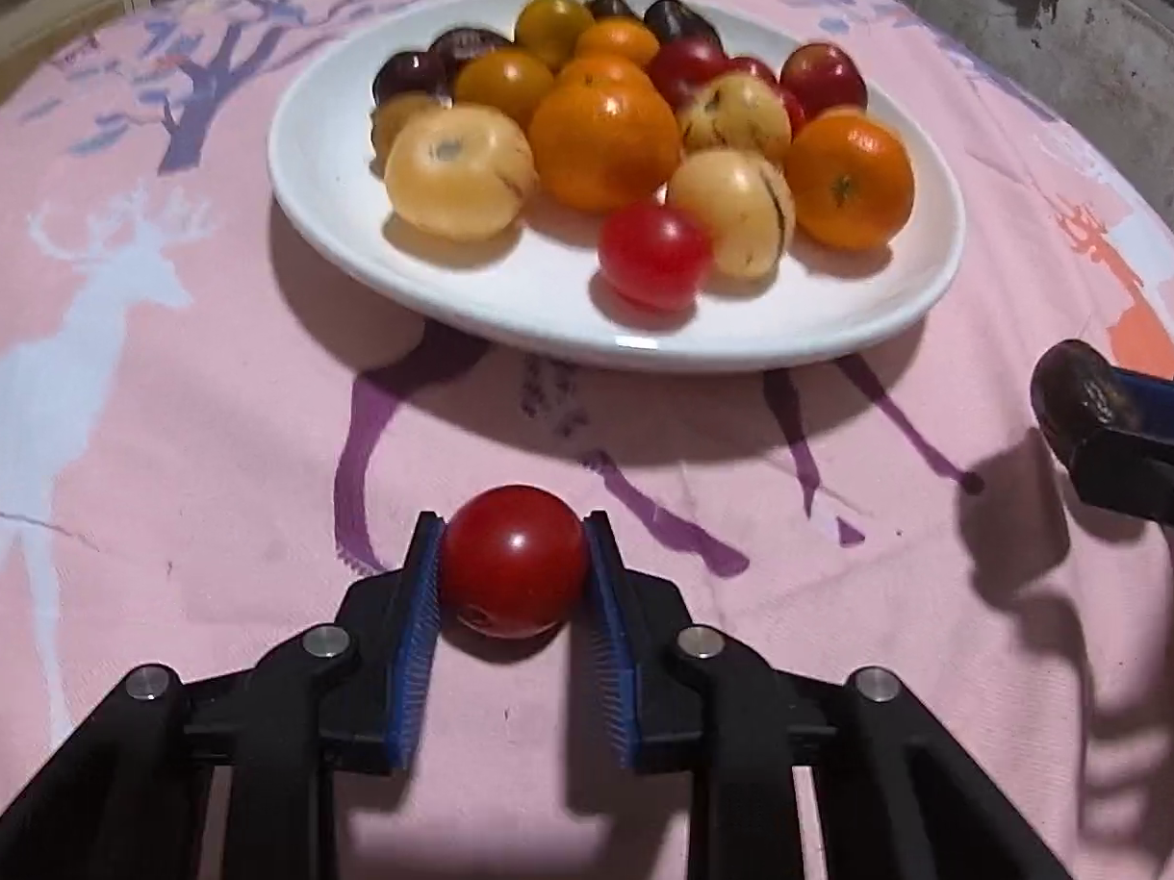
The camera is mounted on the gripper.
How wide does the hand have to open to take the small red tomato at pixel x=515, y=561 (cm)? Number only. 2.7
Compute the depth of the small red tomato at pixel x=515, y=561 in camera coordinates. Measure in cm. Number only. 10.1
